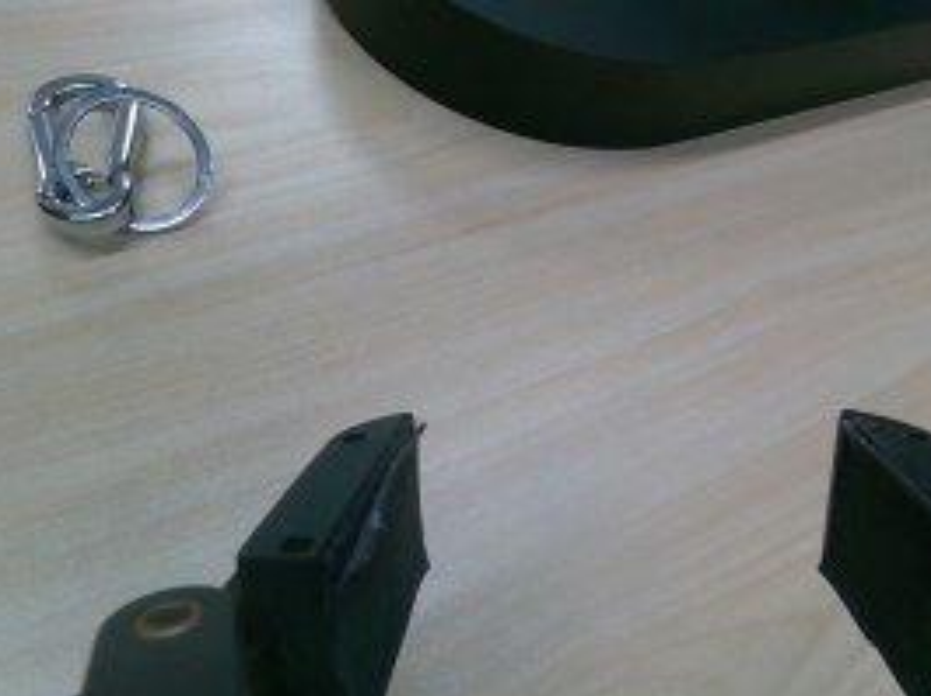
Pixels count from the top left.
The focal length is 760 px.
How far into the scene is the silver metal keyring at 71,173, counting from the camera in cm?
16.3
